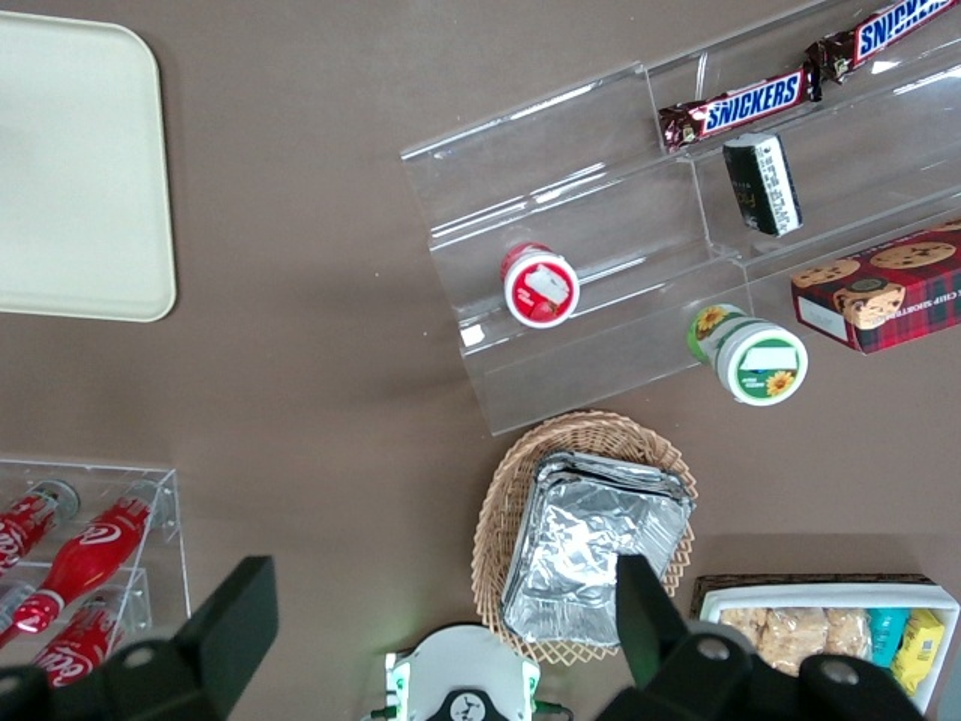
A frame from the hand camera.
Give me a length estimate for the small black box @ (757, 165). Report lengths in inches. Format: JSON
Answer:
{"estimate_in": 2.9}
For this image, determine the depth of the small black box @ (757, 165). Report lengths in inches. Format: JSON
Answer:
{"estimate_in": 16.5}
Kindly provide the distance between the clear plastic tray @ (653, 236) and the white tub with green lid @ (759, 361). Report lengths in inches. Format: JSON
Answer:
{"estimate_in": 9.1}
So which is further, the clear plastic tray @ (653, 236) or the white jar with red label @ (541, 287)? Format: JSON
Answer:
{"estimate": "clear plastic tray"}
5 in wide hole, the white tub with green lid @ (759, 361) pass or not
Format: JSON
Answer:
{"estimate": true}
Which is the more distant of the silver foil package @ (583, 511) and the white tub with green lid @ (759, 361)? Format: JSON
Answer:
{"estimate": "silver foil package"}
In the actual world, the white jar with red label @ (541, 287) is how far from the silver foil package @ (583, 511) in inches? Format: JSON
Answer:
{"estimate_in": 9.9}
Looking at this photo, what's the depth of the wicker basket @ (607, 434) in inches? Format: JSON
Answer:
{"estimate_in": 24.3}
